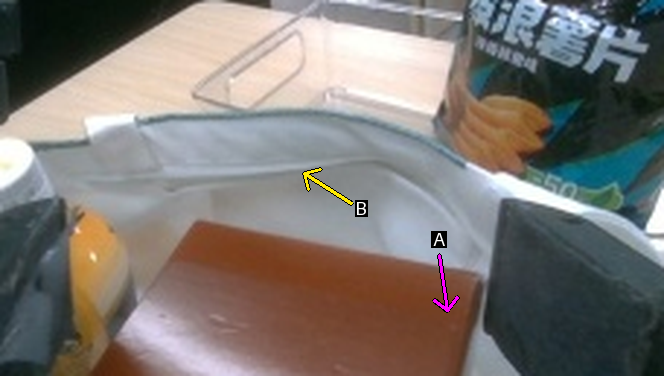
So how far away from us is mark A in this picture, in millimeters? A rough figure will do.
I'd estimate 93 mm.
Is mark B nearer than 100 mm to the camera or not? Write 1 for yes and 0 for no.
0
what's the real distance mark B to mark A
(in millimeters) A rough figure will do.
About 164 mm.
